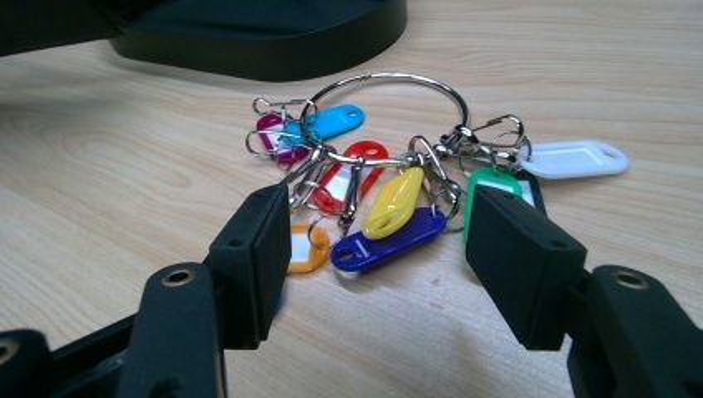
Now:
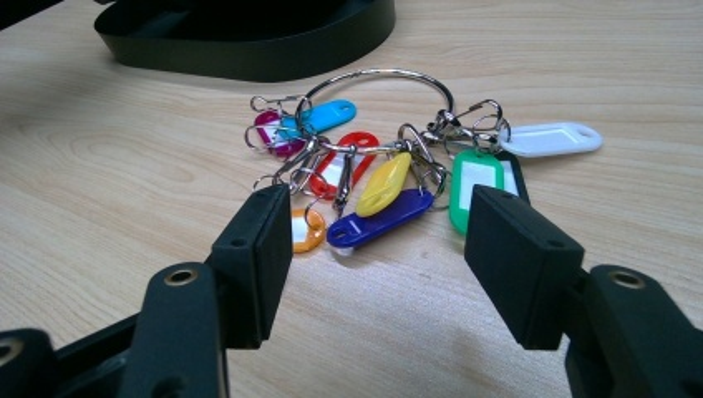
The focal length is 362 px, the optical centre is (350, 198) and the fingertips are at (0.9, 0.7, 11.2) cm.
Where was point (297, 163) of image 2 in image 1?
[301, 174]
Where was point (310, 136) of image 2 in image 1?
[316, 145]
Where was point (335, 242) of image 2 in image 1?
[340, 264]
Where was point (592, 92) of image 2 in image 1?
[616, 107]
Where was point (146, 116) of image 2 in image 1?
[143, 113]
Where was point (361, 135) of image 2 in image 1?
[369, 145]
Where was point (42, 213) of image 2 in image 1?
[29, 214]
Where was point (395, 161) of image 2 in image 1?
[405, 176]
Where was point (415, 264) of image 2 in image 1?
[425, 292]
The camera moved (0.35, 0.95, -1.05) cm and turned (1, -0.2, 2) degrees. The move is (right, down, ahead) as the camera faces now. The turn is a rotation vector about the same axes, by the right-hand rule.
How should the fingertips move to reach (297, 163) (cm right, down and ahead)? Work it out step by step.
In image 1: (301, 174)
Lens distortion: small
Corrected for the turn = (301, 174) rotated by (-1, 0.2, -2) degrees = (302, 182)
Parallax in y = 182 - 163 = 19 px
Pixels from centre = 182 - 198 = -16 px
Depth = (focal length × move down - pixels from centre × move ahead) / parallax = (362 × 0.95 - (-16) × (-1.05)) / 19 = (343.9 - 16.8) / 19 = 327.1 / 19 = 17.2 cm
Right of the camera = (x - centre x) × depth / focal length = (297 - 350) × 17.2 / 362 = -2.5 cm
Down from the camera = (y - centre y) × depth / focal length = (163 - 198) × 17.2 / 362 = -1.7 cm
Offset = (right, down, depth) - fingertips = (-2.5, -1.7, 17.2) - (0.9, 0.7, 11.2) = (-3.4, -2.4, 6.0) cm
Between the fingers? no
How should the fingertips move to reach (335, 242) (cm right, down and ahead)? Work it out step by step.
In image 1: (340, 264)
Lens distortion: small
Corrected for the turn = (340, 264) rotated by (-1, 0.2, -2) degrees = (344, 271)
Parallax in y = 271 - 242 = 29 px
Pixels from centre = 271 - 198 = 73 px
Depth = (focal length × move down - pixels from centre × move ahead) / parallax = (362 × 0.95 - 73 × (-1.05)) / 29 = (343.9 - (-76.65)) / 29 = 420.55 / 29 = 14.5 cm
Right of the camera = (x - centre x) × depth / focal length = (335 - 350) × 14.5 / 362 = -0.6 cm
Down from the camera = (y - centre y) × depth / focal length = (242 - 198) × 14.5 / 362 = 1.8 cm
Offset = (right, down, depth) - fingertips = (-0.6, 1.8, 14.5) - (0.9, 0.7, 11.2) = (-1.5, 1.1, 3.3) cm
Between the fingers? no
